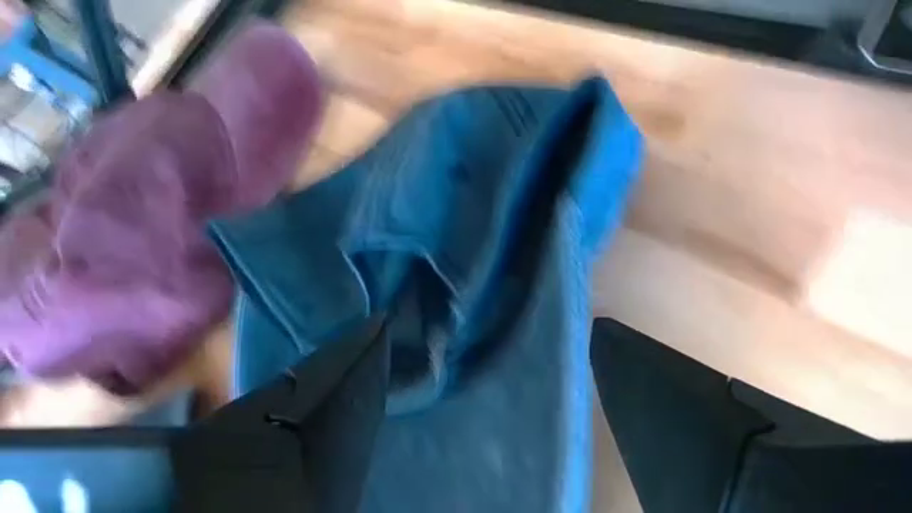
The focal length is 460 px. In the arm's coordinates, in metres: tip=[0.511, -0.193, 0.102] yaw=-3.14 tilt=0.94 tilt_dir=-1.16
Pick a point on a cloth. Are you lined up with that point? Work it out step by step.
Cloth: pixel (445, 237)
Where the gripper would land if it went straight down: (553, 375)
Offset right in the picture ≈ -0.043 m
Offset up in the picture ≈ 0.065 m
Picture right, in the arm's axes = (cos(yaw), sin(yaw)) = (cos(-3.14), sin(-3.14)) = (-1.000, -0.002)
Picture up, in the arm's axes = (-sin(yaw), cos(yaw)) = (0.002, -1.000)
Move = offset right × picture right + offset up × picture up = -0.043 × (-1.000, -0.002) + 0.065 × (0.002, -1.000) = (0.043, -0.065) m
Target = tip + move = (0.511, -0.193) + (0.043, -0.065) = (0.554, -0.258) m
Length of the move = √(0.043² + (-0.065)²) = 0.078 m
Lined up (within 0.02 m)? 0.078 ≥ 0.02, so no
